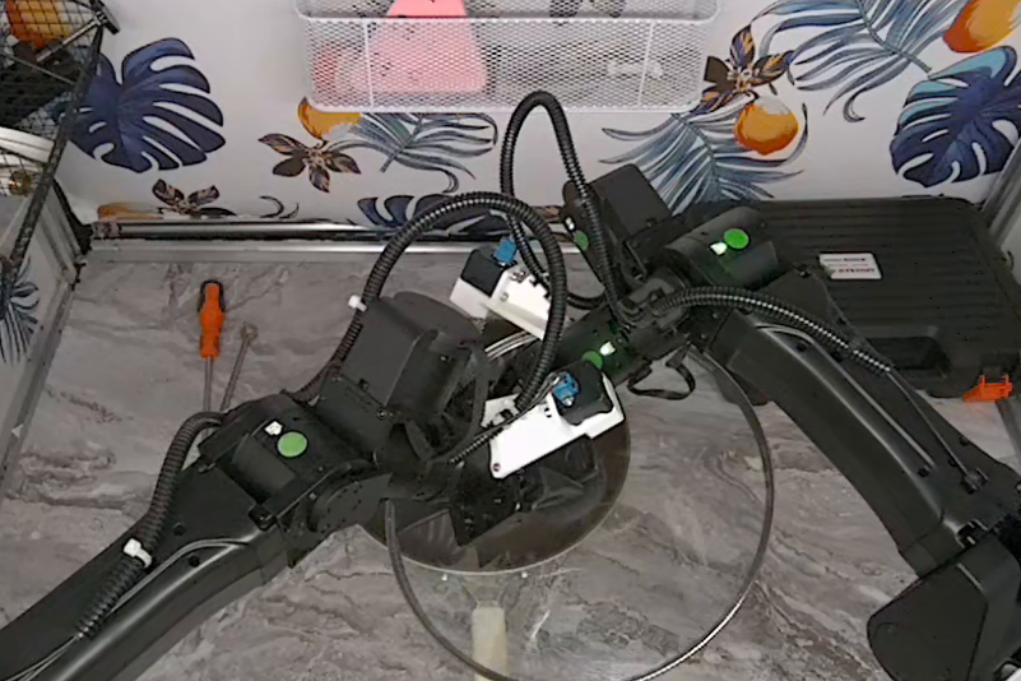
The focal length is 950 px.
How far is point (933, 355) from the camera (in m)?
1.076
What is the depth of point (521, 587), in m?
0.949
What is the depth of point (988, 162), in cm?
117.9
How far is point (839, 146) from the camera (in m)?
1.146
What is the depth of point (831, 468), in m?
0.551
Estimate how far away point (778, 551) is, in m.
0.974
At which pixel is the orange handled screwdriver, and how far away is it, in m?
(212, 315), 1.150 m
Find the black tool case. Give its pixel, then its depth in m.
(937, 273), 1.121 m
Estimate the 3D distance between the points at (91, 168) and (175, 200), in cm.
11.3
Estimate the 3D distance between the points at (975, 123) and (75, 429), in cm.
110.1
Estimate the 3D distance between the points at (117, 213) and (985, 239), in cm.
113.4
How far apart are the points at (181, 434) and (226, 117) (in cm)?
71.7
